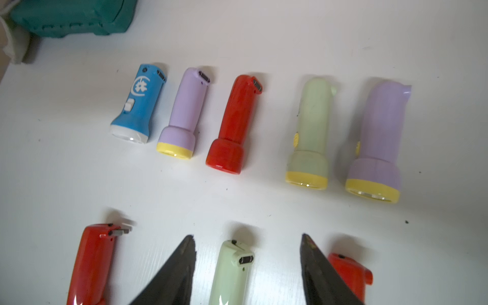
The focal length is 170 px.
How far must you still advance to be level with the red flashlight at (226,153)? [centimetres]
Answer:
12.1 centimetres
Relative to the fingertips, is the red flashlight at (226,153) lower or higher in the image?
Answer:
higher
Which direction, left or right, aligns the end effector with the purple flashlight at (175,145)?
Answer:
left
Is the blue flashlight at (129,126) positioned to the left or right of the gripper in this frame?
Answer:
left
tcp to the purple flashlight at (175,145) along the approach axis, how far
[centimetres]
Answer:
13.6 centimetres
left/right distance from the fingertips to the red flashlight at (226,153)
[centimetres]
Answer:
2.8 centimetres to the left
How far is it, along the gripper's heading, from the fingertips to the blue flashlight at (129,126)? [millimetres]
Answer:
164 millimetres
